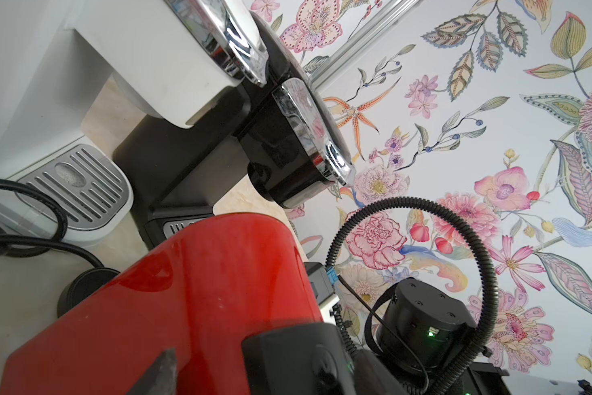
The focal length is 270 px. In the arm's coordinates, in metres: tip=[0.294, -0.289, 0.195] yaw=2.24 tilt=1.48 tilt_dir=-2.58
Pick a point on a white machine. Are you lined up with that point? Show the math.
White machine: pixel (2, 50)
Where the gripper would land if lowered straight down: (267, 366)
Gap right in the image: about -0.159 m
Gap up in the image: about 0.127 m
Image right, in the arm's axes = (cos(yaw), sin(yaw)) = (cos(2.24), sin(2.24)) = (-0.620, 0.784)
Image up, in the arm's axes = (-sin(yaw), cos(yaw)) = (-0.784, -0.620)
Move = gap right * image right + gap up * image up = -0.159 * (-0.620, 0.784) + 0.127 * (-0.784, -0.620) = (-0.001, -0.203) m
Target = tip + move = (0.294, -0.289) + (-0.001, -0.203) = (0.293, -0.492) m
Length of the move = sqrt((-0.001)^2 + (-0.203)^2) = 0.203 m
Lined up (within 0.02 m)? 0.203 >= 0.02, so no
